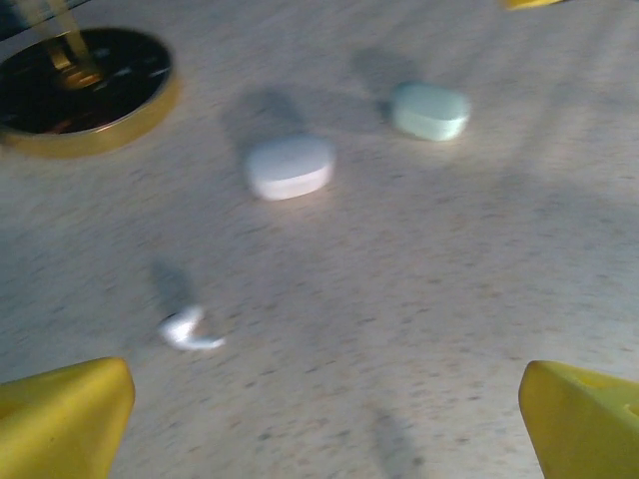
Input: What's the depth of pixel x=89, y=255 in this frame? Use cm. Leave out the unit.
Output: 24.7
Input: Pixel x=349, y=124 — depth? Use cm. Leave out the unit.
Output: 31.5
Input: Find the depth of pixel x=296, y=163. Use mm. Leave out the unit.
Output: 256
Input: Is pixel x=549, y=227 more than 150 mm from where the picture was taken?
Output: Yep.
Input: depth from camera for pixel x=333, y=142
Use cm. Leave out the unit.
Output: 30.3
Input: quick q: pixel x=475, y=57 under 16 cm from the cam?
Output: Nope.
